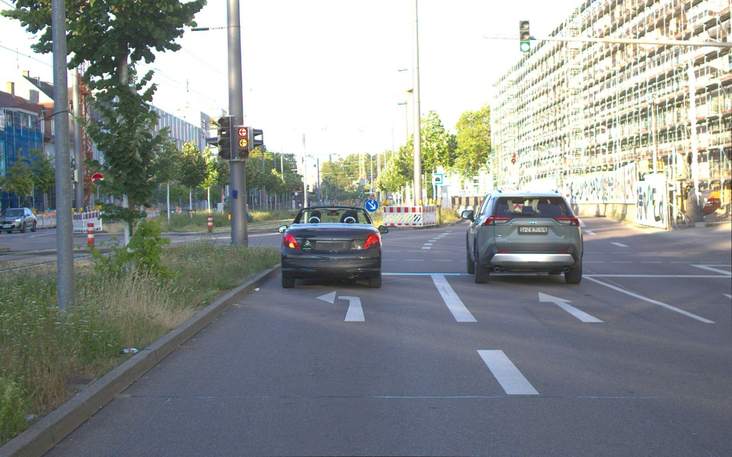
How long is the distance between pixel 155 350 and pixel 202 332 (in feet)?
7.12

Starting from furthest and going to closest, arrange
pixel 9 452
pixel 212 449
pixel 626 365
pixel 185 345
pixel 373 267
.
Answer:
1. pixel 373 267
2. pixel 185 345
3. pixel 626 365
4. pixel 212 449
5. pixel 9 452

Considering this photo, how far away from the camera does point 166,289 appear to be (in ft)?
53.4

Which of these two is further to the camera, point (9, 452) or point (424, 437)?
point (424, 437)

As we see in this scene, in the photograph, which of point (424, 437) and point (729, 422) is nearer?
point (424, 437)

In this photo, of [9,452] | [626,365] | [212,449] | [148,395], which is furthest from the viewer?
[626,365]

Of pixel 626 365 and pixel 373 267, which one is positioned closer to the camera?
pixel 626 365

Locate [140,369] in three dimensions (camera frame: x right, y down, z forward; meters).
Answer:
(-1.83, 1.19, 10.72)

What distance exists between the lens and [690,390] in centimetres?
1057

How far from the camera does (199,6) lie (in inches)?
703

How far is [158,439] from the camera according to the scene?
8.39m

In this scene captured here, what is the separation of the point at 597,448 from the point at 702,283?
16.4 metres

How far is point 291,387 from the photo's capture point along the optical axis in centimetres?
1073

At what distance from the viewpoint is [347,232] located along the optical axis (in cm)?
2135

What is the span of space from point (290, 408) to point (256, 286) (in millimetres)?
11372

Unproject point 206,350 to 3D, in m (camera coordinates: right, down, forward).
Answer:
(-1.59, 1.27, 13.23)

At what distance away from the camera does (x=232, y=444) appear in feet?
26.8

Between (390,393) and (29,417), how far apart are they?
11.0 ft

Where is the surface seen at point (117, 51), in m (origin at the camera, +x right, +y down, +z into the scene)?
(-3.26, -2.26, 17.28)

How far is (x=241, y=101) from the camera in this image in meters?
33.2

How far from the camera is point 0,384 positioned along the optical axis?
8.47 metres

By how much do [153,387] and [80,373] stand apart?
99 cm

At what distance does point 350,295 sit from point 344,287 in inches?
40.7
